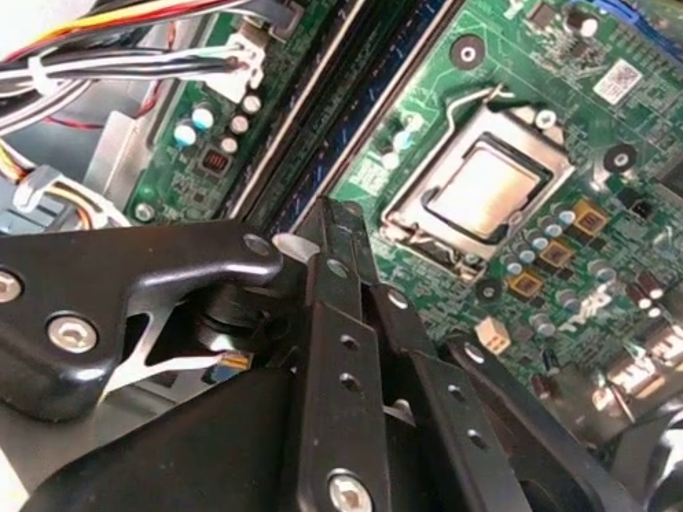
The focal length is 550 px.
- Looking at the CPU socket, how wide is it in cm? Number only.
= 6.7
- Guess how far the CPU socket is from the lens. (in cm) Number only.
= 20.7
